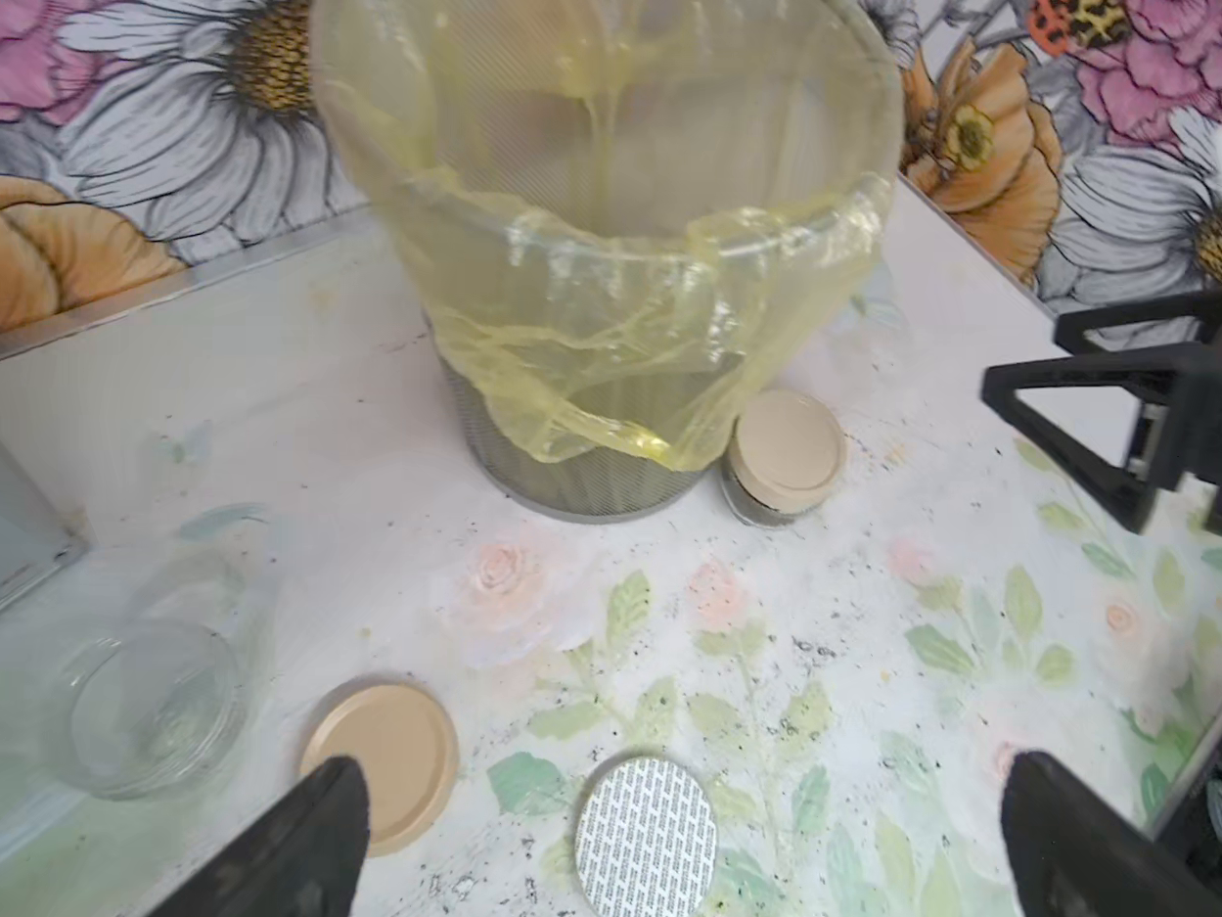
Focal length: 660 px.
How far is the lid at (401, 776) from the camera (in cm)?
36.3
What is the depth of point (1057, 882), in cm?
8.4
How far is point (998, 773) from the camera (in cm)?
43.5
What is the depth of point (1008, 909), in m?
0.396
